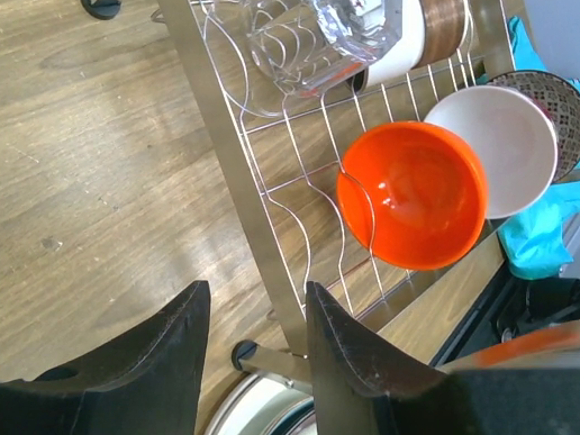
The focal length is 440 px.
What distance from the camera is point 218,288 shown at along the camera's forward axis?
1.043 feet

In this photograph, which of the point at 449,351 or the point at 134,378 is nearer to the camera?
the point at 134,378

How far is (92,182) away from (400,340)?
1.078 ft

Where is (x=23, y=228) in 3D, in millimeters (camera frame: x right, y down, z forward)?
(-151, 6, 242)

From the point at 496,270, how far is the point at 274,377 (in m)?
0.404

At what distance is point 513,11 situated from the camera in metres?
0.661

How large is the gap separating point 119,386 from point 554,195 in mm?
695

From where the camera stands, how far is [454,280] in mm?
514

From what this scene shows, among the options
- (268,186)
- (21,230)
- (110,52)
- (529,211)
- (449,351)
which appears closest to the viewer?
(21,230)

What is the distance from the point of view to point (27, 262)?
0.241 metres

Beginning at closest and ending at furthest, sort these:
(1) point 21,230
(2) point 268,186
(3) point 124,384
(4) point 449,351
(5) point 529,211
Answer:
(3) point 124,384, (1) point 21,230, (2) point 268,186, (4) point 449,351, (5) point 529,211

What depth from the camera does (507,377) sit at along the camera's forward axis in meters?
0.033

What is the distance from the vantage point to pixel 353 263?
0.409 metres

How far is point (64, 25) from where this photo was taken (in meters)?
0.265

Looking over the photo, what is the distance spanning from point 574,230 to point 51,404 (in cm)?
86.5

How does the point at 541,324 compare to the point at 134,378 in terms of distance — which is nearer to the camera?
the point at 134,378

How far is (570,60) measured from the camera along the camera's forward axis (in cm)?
71.2

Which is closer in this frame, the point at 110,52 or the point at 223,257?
the point at 110,52

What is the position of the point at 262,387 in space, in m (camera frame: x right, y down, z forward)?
(-0.020, 0.121, 0.309)

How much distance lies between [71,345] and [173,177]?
0.125 metres

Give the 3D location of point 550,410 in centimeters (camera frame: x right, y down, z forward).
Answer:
(1.9, 1.4, 3.2)

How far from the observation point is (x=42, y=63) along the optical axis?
255 mm
